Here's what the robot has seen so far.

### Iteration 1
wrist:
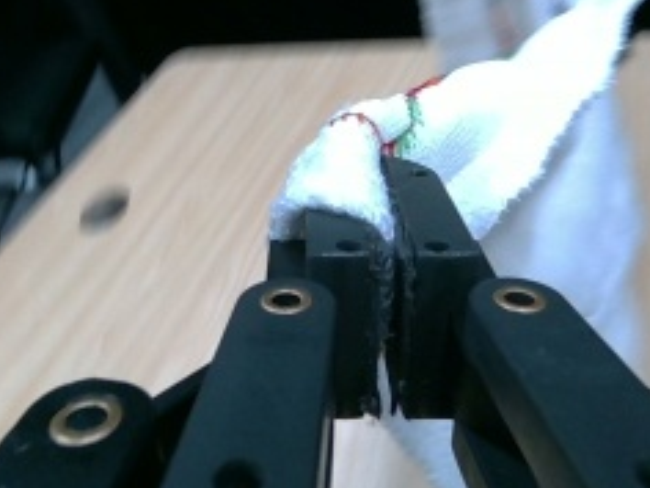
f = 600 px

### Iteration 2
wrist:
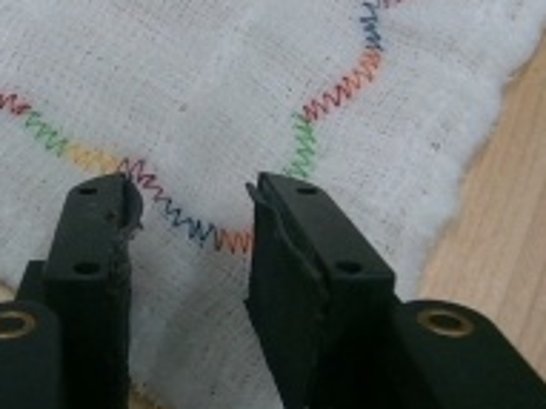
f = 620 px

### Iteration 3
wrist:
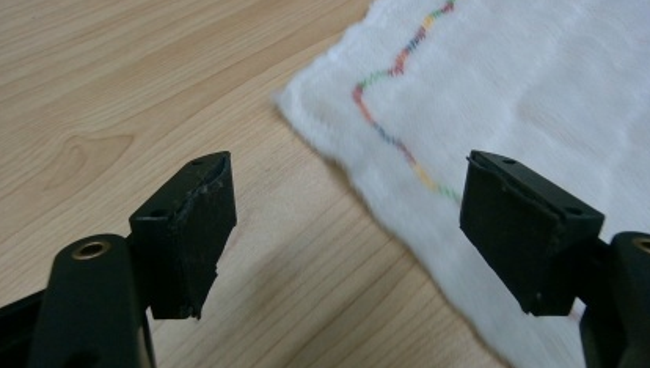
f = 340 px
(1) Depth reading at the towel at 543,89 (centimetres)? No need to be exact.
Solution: 17 cm
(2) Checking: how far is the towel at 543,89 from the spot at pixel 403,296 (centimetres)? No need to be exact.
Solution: 13 cm
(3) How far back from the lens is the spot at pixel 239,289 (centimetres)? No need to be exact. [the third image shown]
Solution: 12 cm
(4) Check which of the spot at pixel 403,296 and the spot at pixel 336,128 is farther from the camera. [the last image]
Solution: The spot at pixel 336,128
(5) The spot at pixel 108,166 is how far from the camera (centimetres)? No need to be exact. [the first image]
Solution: 53 cm
